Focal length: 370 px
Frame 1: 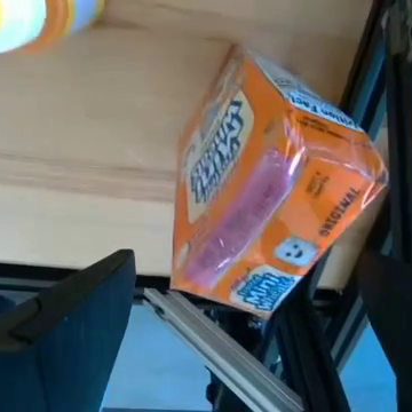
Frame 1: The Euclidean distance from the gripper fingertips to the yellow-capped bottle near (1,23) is 4.0 inches.
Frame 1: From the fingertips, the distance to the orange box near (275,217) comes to 0.7 inches.
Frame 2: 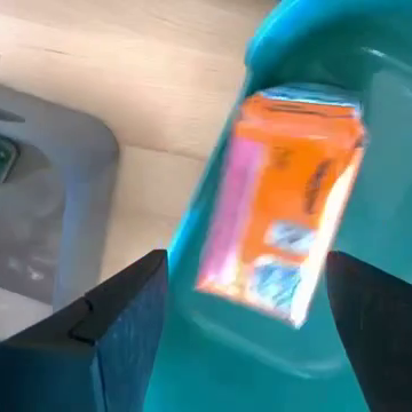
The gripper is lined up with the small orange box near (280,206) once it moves 0.4 inches to the right and 0.6 inches up.
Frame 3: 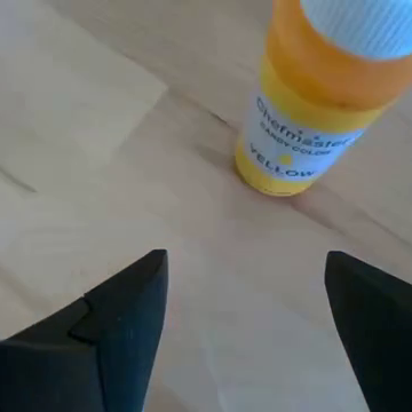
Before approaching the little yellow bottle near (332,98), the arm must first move 0.5 inches to the right and 1.9 inches up.
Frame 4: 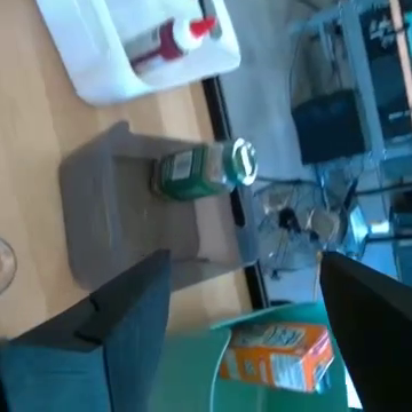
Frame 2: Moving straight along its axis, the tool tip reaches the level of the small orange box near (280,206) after 0.5 inches.
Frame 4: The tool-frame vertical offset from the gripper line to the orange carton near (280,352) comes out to 9.2 inches down.
